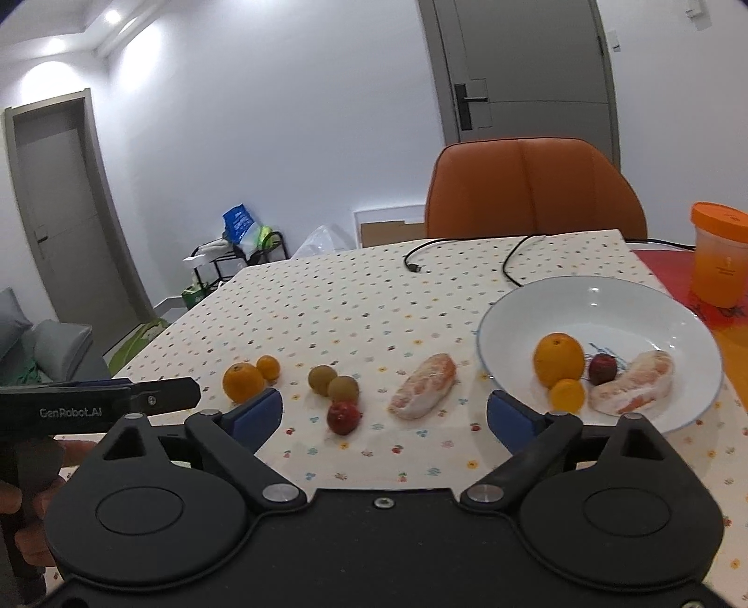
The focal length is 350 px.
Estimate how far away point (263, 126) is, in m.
1.63
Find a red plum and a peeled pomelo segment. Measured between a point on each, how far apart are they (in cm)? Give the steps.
Red plum: pixel (344, 417), depth ≈ 23.5 cm
Peeled pomelo segment: pixel (424, 386), depth ≈ 24.2 cm
Offset across the image ≈ 6.0 cm
Depth offset = 24.2 − 23.5 = 0.7 cm
Straight-line distance = √(offset across the image² + depth offset²) = √(6.0² + 0.7²) = 6.0 cm
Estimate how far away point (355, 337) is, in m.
0.35
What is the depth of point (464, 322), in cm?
33.6
